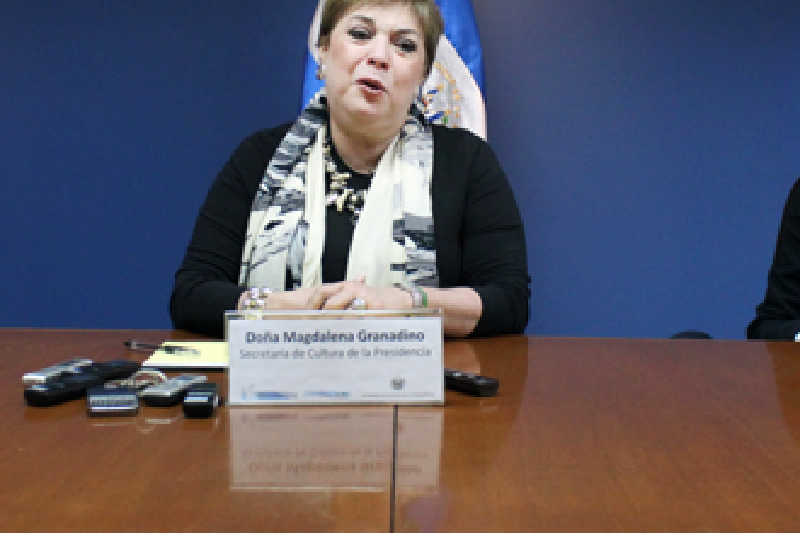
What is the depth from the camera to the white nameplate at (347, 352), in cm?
124.3
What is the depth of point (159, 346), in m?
1.645
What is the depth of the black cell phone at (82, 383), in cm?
134.7
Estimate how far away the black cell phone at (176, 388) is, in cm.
128.7
